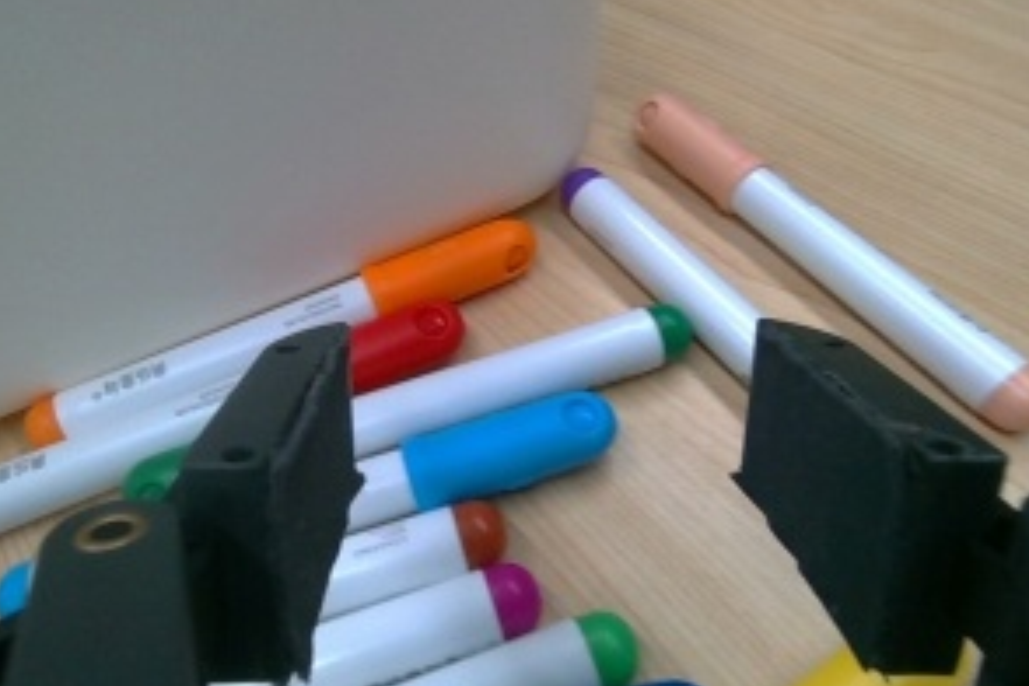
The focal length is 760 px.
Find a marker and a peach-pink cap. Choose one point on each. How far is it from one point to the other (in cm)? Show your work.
Marker: at (999, 383), depth ≈ 16.5 cm
Peach-pink cap: at (680, 134), depth ≈ 22.3 cm
Gap in the image plane ≈ 8.7 cm
Depth gap = 22.3 - 16.5 = 5.8 cm
Straight-line distance = √(gap in the image plane² + depth gap²) = √(8.7² + 5.8²) = 10.5 cm
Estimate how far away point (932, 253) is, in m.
0.204
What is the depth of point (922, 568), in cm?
7.1
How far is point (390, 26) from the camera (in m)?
0.152
